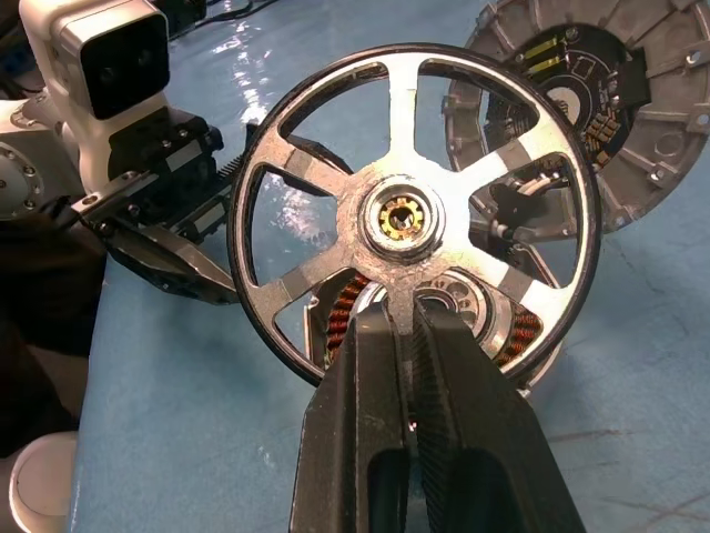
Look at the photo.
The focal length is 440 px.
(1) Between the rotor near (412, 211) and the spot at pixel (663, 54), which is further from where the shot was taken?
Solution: Looks like the spot at pixel (663, 54).
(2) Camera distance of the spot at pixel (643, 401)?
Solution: I'd say 5.9 inches.
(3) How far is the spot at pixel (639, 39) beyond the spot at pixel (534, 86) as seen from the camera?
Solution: 1.5 inches.
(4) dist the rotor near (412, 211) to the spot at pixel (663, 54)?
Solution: The distance is about 3.9 inches.
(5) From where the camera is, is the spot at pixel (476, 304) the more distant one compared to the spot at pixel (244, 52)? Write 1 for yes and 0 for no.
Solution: 0
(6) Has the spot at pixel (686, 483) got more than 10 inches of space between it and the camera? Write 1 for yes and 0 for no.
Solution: 0
